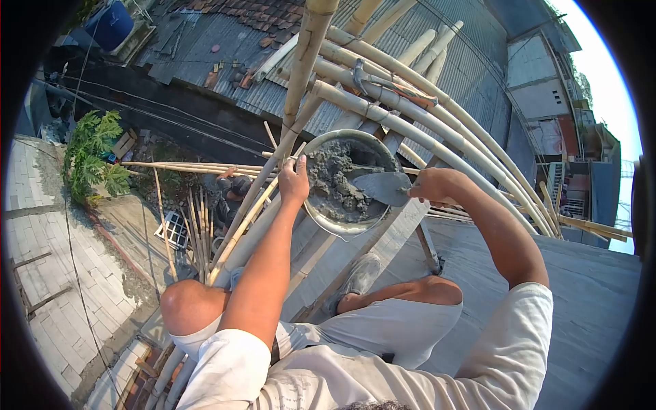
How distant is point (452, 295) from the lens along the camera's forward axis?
310 mm

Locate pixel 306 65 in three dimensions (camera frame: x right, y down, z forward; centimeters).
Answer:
(-5.5, -36.8, 44.6)

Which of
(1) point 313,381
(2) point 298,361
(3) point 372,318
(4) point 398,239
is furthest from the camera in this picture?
(4) point 398,239

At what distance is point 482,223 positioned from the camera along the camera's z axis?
0.918 ft

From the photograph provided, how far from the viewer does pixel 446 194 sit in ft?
1.096

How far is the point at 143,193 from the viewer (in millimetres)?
4355

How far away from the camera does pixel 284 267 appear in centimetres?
35.2

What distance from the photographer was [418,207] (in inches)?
30.21

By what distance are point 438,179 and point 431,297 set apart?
21.0cm

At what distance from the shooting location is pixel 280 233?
375 mm

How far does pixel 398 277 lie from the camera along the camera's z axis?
109.2 centimetres

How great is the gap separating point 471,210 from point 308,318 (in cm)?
65.7

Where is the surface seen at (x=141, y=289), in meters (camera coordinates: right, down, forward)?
(-2.766, 1.197, 2.015)

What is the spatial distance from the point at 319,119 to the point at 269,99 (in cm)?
100.6

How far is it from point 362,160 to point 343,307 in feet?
1.462

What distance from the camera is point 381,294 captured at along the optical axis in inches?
17.02

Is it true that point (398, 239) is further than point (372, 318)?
Yes

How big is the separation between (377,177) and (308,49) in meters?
0.355

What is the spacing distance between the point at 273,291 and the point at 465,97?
22.378 feet

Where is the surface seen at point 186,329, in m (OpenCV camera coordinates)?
(-0.200, 0.170, 0.210)

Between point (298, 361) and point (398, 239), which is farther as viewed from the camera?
point (398, 239)

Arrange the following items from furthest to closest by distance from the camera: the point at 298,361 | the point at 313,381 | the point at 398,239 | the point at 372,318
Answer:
1. the point at 398,239
2. the point at 372,318
3. the point at 298,361
4. the point at 313,381
